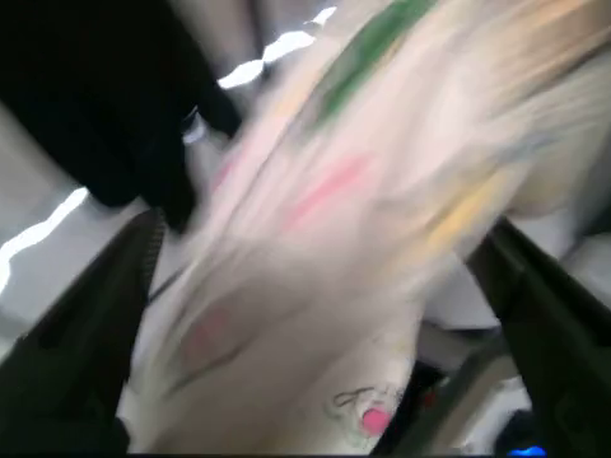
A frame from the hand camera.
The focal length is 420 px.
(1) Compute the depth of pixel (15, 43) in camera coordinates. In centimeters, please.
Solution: 50 centimeters
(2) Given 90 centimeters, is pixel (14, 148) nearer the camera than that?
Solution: no
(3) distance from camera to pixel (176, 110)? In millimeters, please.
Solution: 594 millimeters
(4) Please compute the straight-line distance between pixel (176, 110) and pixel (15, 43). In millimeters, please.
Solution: 210 millimeters
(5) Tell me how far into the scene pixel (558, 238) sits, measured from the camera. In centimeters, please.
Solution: 117 centimeters
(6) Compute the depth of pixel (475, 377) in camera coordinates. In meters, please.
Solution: 0.33 meters
